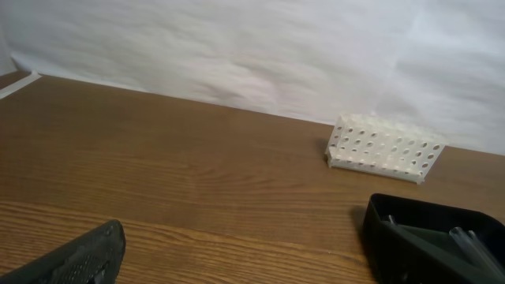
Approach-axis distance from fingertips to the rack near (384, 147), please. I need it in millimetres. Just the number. 353
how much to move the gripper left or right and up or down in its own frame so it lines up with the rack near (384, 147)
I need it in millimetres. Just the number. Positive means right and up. 227, -141
